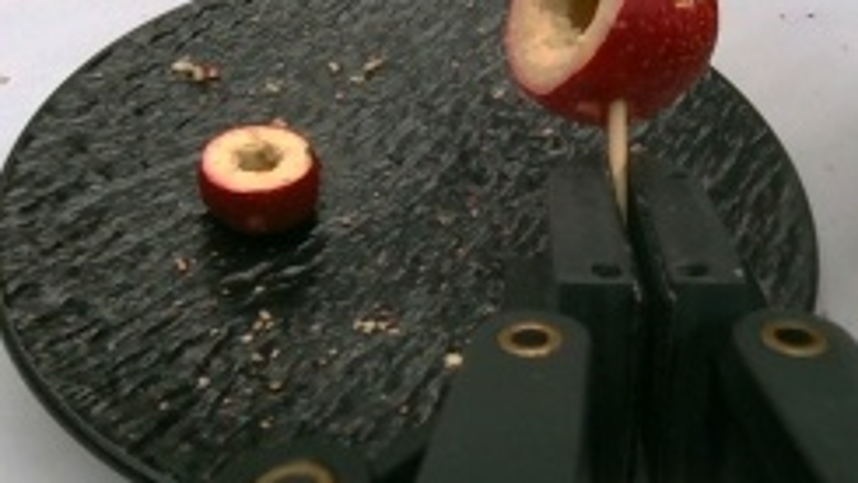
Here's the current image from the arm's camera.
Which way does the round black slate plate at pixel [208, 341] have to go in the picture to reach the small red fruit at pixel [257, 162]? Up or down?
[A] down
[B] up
B
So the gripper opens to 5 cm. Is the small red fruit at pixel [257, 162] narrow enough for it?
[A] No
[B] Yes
B
